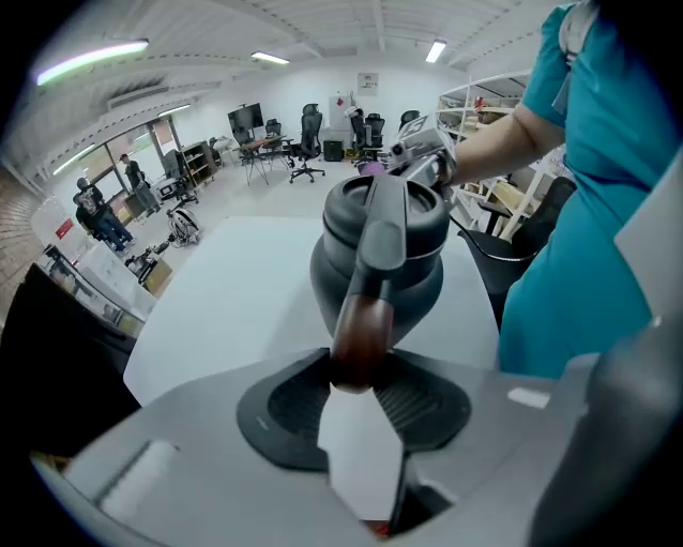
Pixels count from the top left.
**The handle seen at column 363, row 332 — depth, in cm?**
It's about 8.7 centimeters away.

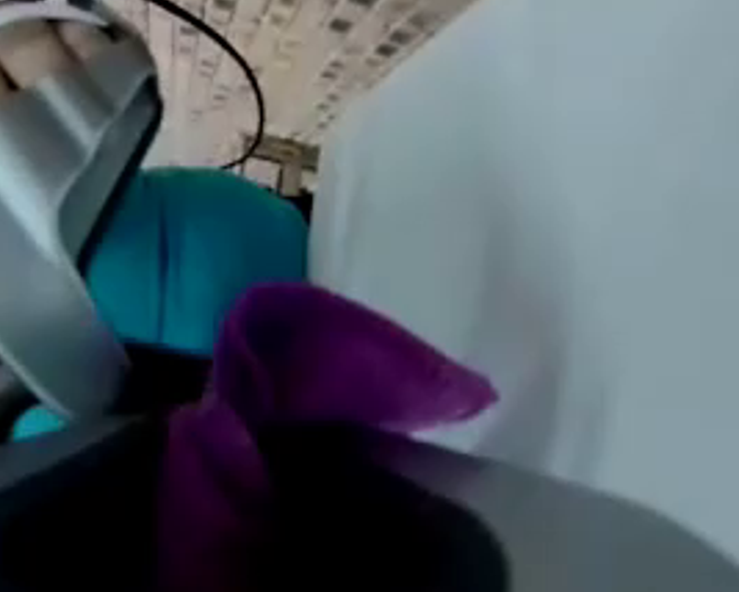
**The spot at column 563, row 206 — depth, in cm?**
It's about 16.7 centimeters away.

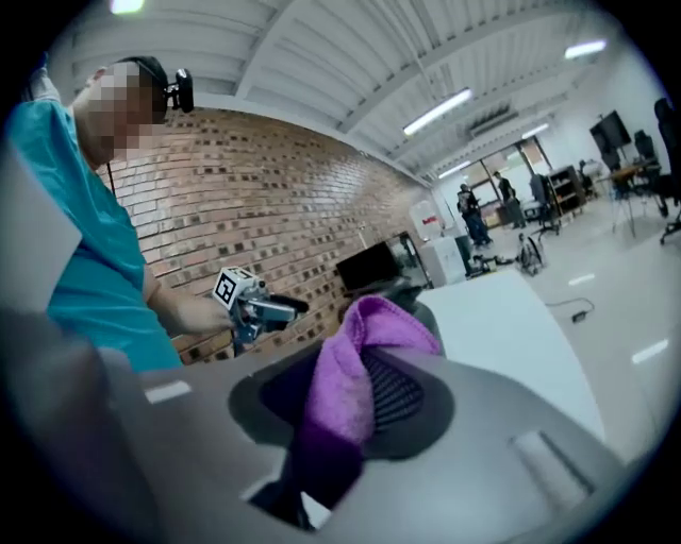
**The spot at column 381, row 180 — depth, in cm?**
It's about 216.8 centimeters away.

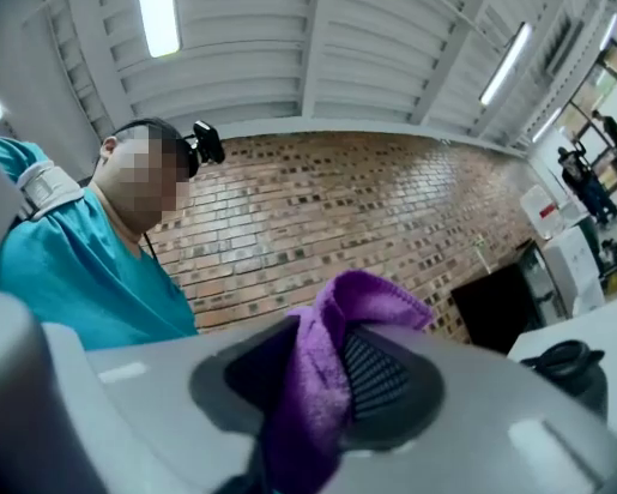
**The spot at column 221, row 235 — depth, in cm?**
It's about 82.2 centimeters away.

